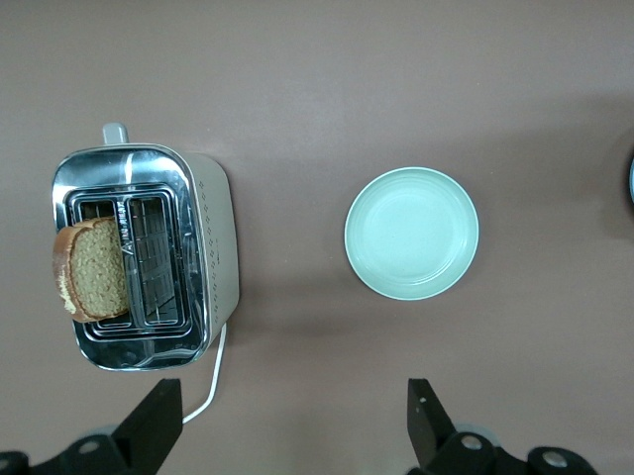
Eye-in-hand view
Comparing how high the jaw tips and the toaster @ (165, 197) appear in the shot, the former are lower.
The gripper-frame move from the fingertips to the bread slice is 0.223 meters to the left, 0.013 meters up and 0.223 meters forward.
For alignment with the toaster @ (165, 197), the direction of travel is left.
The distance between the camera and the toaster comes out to 0.400 meters.
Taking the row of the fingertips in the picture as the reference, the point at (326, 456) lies below it.
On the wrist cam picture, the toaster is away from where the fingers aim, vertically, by 0.088 meters up.
